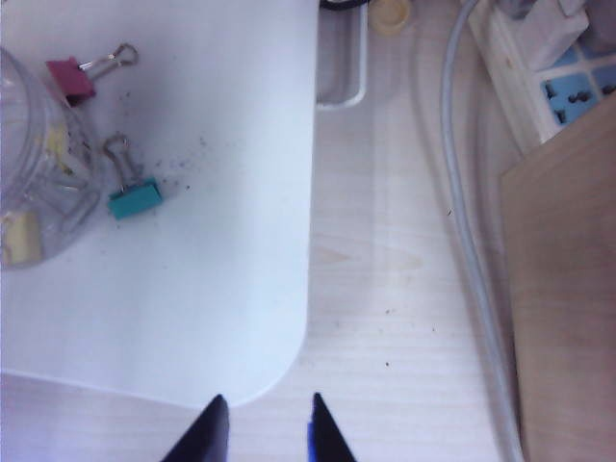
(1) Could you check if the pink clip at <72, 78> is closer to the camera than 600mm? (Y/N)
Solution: Y
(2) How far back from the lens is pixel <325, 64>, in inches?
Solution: Depth: 13.3in.
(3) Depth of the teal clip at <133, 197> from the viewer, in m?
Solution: I'd say 0.232m.
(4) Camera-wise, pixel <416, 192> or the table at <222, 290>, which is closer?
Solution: The closer one is the table at <222, 290>.
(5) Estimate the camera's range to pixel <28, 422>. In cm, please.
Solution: Roughly 26.8cm from the viewpoint.
